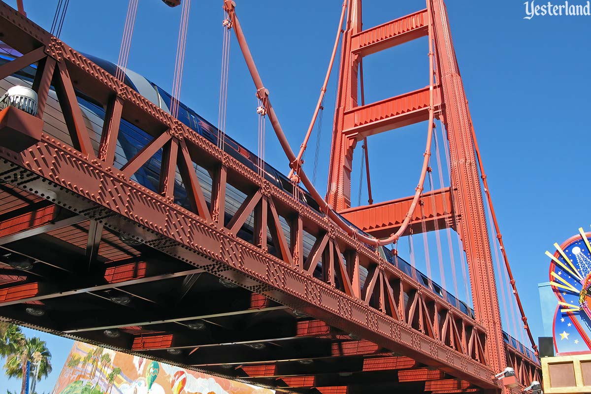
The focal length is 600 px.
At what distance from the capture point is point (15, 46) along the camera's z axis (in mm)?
5293

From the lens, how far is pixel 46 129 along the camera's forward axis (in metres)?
6.84

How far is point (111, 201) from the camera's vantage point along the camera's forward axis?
18.4 ft

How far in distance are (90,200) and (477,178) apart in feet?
58.3

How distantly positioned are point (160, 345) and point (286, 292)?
5501mm

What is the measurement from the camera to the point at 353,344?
12547 millimetres

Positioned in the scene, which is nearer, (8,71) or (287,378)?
(8,71)

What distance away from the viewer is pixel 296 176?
11875 mm

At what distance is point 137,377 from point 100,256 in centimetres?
3855

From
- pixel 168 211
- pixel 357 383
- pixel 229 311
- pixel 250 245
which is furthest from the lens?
pixel 357 383

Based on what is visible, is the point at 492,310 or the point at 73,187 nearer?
the point at 73,187

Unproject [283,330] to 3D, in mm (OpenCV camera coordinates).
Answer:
(-217, 2498, 11180)

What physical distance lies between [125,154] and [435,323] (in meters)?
8.63

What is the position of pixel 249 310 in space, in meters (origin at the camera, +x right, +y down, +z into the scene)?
(-0.72, 1.76, 9.26)

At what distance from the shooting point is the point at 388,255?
631 inches

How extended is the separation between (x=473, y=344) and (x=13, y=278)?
39.4 ft

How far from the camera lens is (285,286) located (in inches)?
314

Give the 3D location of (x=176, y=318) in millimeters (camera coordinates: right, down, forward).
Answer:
(-1977, 2017, 9906)

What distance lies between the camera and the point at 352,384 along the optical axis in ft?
56.0

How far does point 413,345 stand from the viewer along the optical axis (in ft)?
37.7

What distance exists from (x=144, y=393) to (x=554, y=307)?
32.5 metres

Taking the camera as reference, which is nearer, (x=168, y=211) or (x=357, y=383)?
(x=168, y=211)

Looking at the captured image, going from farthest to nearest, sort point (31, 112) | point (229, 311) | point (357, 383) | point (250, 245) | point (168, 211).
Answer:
point (357, 383) → point (229, 311) → point (250, 245) → point (168, 211) → point (31, 112)
